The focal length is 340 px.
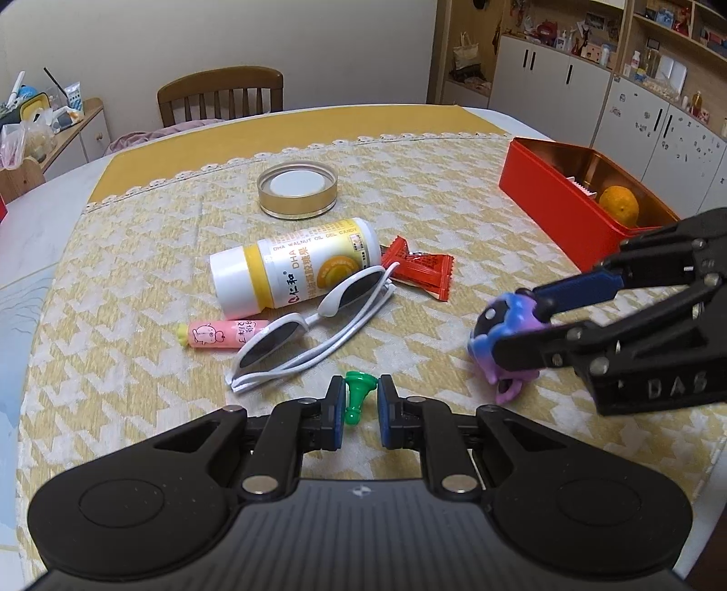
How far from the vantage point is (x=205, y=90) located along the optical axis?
86.7 centimetres

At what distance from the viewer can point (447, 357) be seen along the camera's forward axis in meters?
0.205

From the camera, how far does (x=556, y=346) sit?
11.8 centimetres

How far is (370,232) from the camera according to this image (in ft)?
0.705

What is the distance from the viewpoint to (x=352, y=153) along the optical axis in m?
0.399

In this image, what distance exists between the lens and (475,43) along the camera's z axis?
2292 mm

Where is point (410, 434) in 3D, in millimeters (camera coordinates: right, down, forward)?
(15, 40, 96)

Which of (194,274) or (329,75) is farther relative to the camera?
(329,75)

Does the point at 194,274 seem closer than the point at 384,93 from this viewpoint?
Yes

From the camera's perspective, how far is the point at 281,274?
0.643 ft

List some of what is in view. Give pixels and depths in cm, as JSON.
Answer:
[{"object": "red candy packet", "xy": [423, 273], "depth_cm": 23.2}, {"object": "wooden chair", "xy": [221, 96], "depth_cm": 91.2}, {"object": "pink tube", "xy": [223, 334], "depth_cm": 19.0}, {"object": "gold lid", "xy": [298, 189], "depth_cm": 29.5}, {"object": "white-and-yellow bottle", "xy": [296, 268], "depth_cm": 19.9}]

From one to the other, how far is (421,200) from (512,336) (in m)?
0.219

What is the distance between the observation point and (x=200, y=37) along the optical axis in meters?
0.765

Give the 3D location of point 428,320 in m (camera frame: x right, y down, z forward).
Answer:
(0.045, 0.012, 0.224)

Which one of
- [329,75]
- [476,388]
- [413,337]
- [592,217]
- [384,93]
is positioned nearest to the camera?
[476,388]

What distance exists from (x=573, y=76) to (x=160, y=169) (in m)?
2.352

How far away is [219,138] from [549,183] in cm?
44.4

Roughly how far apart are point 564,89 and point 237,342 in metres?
2.450
